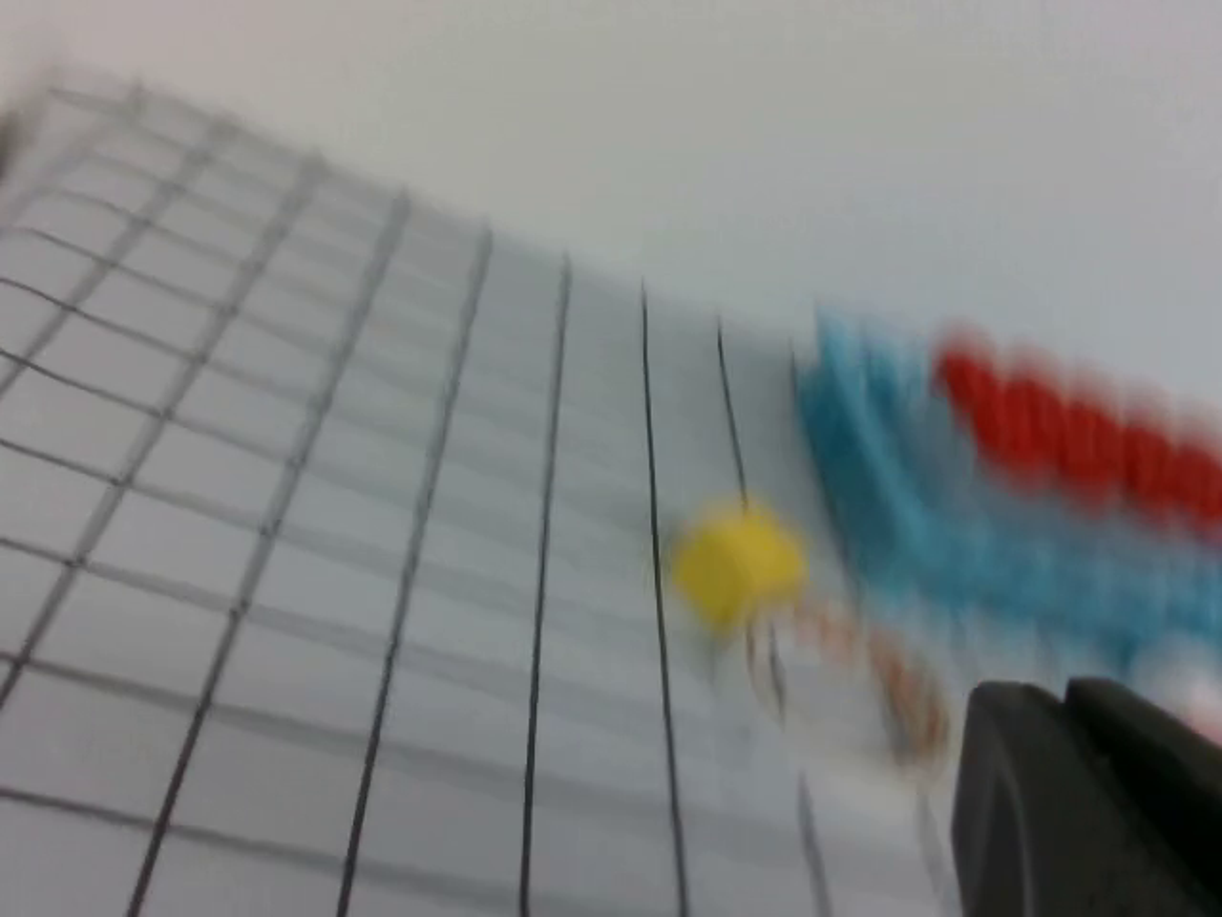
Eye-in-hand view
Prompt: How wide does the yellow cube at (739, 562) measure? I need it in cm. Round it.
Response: Roughly 5 cm

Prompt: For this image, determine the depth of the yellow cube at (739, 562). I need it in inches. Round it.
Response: Roughly 17 in

